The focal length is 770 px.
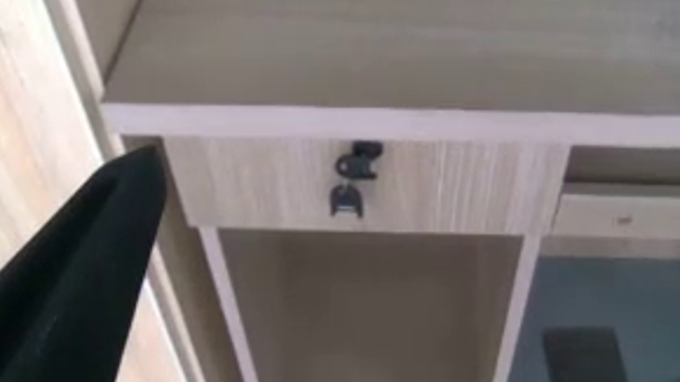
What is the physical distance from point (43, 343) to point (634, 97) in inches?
18.67

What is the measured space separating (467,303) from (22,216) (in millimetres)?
608

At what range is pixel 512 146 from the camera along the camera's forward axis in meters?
0.530

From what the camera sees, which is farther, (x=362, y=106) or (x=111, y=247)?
(x=362, y=106)

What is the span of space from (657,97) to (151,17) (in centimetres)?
35.1

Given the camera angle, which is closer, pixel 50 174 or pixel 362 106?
pixel 362 106

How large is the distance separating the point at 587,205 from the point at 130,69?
33.7cm

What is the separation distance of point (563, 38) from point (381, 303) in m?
0.569

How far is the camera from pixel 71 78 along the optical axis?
1.616ft

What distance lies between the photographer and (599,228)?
59.2cm

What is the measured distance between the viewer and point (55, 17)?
46.7 cm

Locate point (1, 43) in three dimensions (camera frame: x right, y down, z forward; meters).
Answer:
(-0.199, -0.087, 0.478)

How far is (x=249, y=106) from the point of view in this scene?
500mm

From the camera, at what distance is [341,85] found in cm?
51.2

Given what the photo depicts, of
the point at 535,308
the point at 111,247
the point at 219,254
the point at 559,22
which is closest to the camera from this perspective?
the point at 111,247

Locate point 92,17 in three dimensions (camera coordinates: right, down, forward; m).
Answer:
(-0.151, -0.107, 0.496)

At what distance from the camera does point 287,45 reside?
21.25 inches

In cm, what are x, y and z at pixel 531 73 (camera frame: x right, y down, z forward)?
(12.8, -7.8, 51.7)

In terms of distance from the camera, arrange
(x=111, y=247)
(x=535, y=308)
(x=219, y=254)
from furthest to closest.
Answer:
(x=535, y=308) → (x=219, y=254) → (x=111, y=247)

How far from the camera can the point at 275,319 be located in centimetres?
92.7

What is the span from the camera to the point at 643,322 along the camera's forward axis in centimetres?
113.8

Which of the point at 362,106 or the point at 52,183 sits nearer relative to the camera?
the point at 362,106

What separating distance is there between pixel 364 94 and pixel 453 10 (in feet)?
0.370
